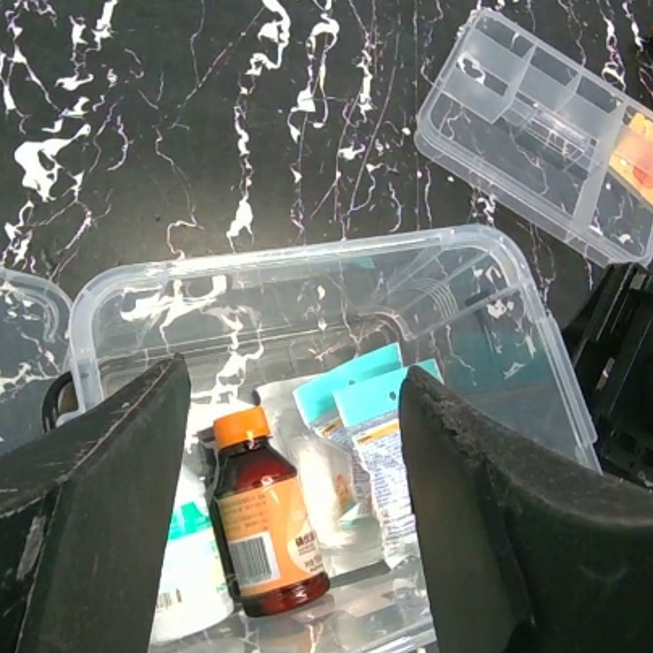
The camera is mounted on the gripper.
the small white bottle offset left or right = left: 4.6cm
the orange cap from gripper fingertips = 18.5cm
